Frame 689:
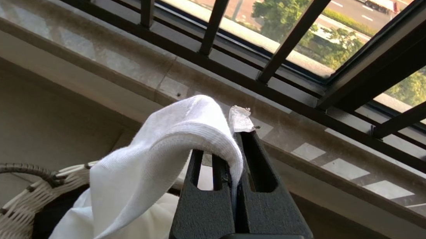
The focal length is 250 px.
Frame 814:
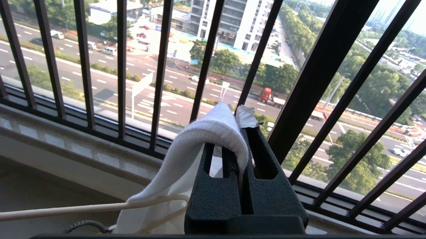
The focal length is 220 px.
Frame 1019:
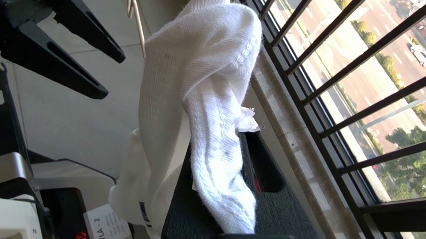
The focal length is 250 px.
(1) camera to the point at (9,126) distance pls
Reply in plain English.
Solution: It's 38.0 centimetres away.
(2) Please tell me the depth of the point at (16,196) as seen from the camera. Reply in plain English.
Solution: I'd say 36.3 centimetres.
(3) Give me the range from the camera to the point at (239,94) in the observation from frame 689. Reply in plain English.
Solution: Its depth is about 61.8 centimetres.
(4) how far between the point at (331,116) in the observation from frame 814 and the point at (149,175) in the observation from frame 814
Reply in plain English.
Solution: approx 47.9 centimetres
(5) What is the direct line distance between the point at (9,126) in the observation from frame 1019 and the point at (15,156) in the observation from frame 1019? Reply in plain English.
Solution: Just about 5.0 centimetres.
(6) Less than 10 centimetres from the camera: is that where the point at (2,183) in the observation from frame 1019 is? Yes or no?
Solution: no
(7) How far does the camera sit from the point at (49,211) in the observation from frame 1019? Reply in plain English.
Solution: It's 43.6 centimetres away.
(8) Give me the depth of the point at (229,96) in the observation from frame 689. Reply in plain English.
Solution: Somewhere near 60.8 centimetres.
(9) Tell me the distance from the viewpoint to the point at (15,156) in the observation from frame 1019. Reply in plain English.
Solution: 37.0 centimetres from the camera.
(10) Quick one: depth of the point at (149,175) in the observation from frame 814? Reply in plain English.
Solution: That's 57.9 centimetres.
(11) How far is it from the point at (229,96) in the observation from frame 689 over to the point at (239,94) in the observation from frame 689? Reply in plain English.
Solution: About 2.8 centimetres apart.
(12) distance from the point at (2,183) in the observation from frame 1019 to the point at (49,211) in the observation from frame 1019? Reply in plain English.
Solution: About 10.7 centimetres.
